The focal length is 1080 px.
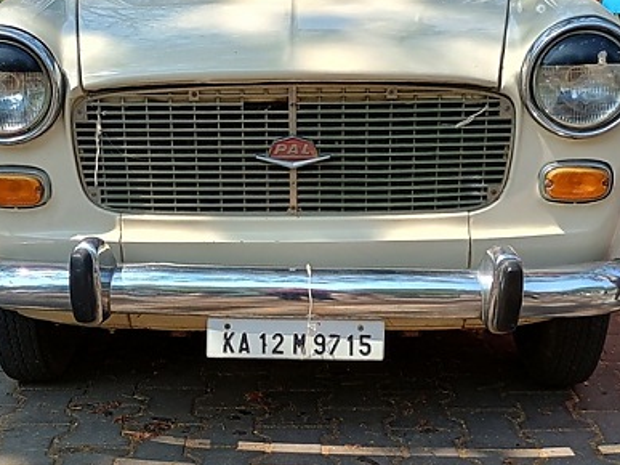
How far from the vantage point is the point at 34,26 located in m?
2.91

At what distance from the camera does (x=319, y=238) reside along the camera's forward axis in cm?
287

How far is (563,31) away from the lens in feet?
9.38

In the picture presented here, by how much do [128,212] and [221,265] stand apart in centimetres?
30

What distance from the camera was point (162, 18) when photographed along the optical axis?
2990 millimetres

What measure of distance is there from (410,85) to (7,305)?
4.02 ft

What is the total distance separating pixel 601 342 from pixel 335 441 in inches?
34.7

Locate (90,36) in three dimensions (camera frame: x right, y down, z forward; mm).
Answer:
(-593, -530, 2907)

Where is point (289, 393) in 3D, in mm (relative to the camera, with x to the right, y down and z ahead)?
(-68, 519, 3517)

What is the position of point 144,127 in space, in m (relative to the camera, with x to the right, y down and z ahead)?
(-0.44, -0.28, 2.88)

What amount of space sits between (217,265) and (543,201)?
0.89m

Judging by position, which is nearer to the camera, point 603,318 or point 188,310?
point 188,310

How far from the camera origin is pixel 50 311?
2893mm

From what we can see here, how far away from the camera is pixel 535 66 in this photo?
2.85m

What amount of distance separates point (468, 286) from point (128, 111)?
3.29ft

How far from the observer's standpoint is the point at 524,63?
2.85m

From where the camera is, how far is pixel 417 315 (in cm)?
280

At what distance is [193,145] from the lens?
9.48 ft

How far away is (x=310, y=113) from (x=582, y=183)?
0.75 meters
